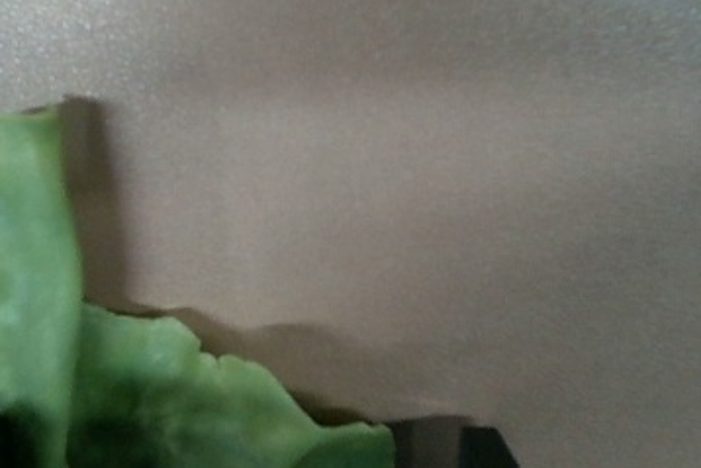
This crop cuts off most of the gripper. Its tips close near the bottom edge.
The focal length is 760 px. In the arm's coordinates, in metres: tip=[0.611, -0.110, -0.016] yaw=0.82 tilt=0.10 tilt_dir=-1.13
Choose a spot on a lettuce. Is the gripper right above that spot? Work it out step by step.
Lettuce: pixel (141, 449)
Going straight down, the gripper lands at: (236, 461)
Offset right in the image ≈ -0.016 m
Offset up in the image ≈ 0.014 m
Image right, in the arm's axes = (cos(yaw), sin(yaw)) = (cos(0.82), sin(0.82)) = (0.682, 0.731)
Image up, in the arm's axes = (-sin(yaw), cos(yaw)) = (-0.731, 0.682)
Move = offset right × image right + offset up × image up = -0.016 × (0.682, 0.731) + 0.014 × (-0.731, 0.682) = (-0.021, -0.002) m
Target = tip + move = (0.611, -0.110) + (-0.021, -0.002) = (0.590, -0.112) m
Length of the move = √((-0.021)² + (-0.002)²) = 0.021 m
Lined up (within 0.02 m)? 0.021 ≥ 0.02, so no
